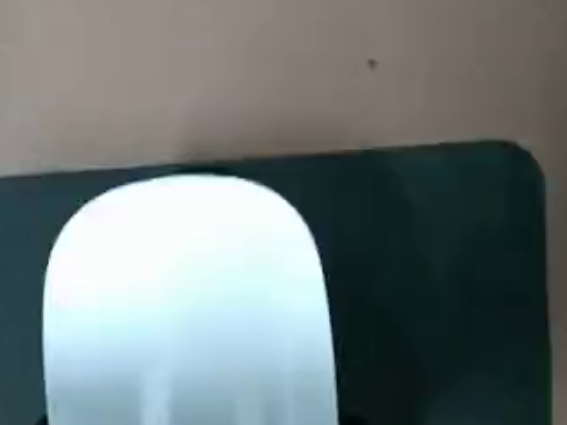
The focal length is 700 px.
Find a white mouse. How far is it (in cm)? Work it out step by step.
Location: (193, 413)
Endpoints: (49, 416), (336, 389)
Size in pixels = sqrt((336 - 49)**2 + (416 - 389)**2) = 288 px
Physical size ~ 5.8 cm
Distance = focal length * physical size / size in pixels = 700 * 5.8 / 288 = 14.1 cm
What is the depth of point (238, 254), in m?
0.14
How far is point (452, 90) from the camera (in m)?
0.16
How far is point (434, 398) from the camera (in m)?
0.17
